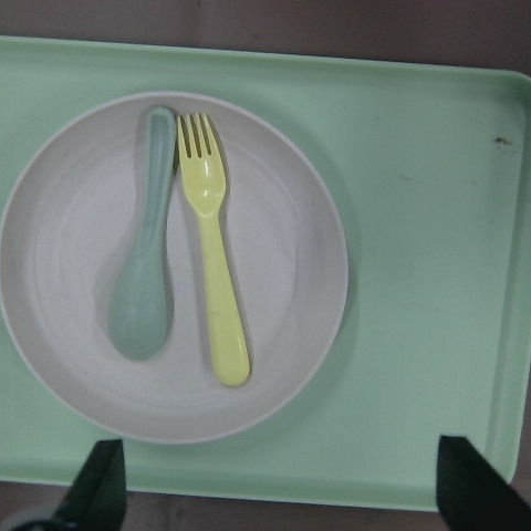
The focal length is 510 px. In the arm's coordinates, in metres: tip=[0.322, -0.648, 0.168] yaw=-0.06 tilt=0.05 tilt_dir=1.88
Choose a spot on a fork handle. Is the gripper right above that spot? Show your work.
Fork handle: at (227, 337)
Spot straight below the gripper: (265, 346)
Gap right in the image ~ -0.023 m
Gap up in the image ~ 0.008 m
Image right, in the arm's axes = (cos(yaw), sin(yaw)) = (cos(-0.06), sin(-0.06)) = (0.998, -0.060)
Image up, in the arm's axes = (-sin(yaw), cos(yaw)) = (0.060, 0.998)
Move = gap right * image right + gap up * image up = -0.023 * (0.998, -0.060) + 0.008 * (0.060, 0.998) = (-0.022, 0.009) m
Target = tip + move = (0.322, -0.648) + (-0.022, 0.009) = (0.300, -0.639) m
Distance to move = sqrt((-0.022)**2 + 0.009**2) = 0.024 m
Lined up (within 0.02 m)? 0.024 >= 0.02, so no
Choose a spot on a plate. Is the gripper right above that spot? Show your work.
Plate: at (66, 229)
Spot straight below the gripper: (265, 346)
Gap right in the image ~ -0.120 m
Gap up in the image ~ 0.076 m
Image right, in the arm's axes = (cos(yaw), sin(yaw)) = (cos(-0.06), sin(-0.06)) = (0.998, -0.060)
Image up, in the arm's axes = (-sin(yaw), cos(yaw)) = (0.060, 0.998)
Move = gap right * image right + gap up * image up = -0.120 * (0.998, -0.060) + 0.076 * (0.060, 0.998) = (-0.115, 0.083) m
Target = tip + move = (0.322, -0.648) + (-0.115, 0.083) = (0.207, -0.565) m
Distance to move = sqrt((-0.115)**2 + 0.083**2) = 0.142 m
Lined up (within 0.02 m)? 0.142 >= 0.02, so no
